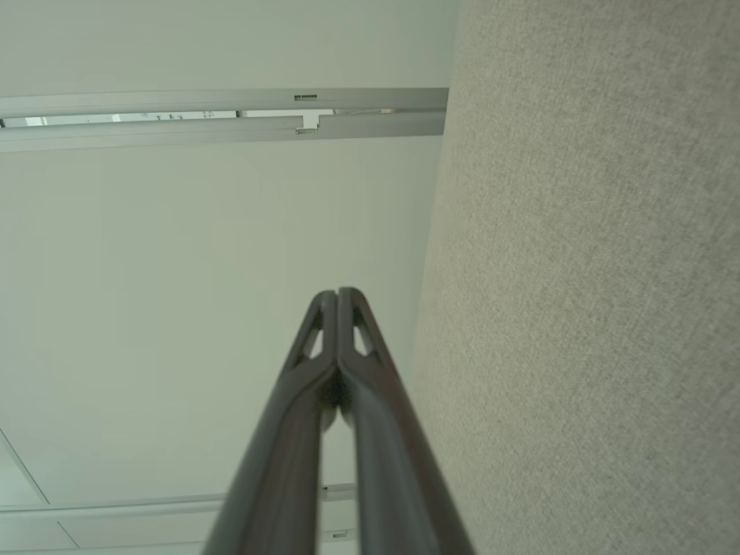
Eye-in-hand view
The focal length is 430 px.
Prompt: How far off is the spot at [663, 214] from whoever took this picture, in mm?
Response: 160 millimeters or so.

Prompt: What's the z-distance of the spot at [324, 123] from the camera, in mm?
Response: I'd estimate 676 millimeters.

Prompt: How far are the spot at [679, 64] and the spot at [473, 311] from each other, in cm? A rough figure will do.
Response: Around 20 centimeters.

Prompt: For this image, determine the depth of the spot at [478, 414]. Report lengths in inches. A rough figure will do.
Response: 13 inches, roughly.

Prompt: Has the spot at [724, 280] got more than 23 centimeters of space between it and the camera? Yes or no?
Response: no

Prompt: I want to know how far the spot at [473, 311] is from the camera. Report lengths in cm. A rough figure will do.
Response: 33 centimeters, roughly.

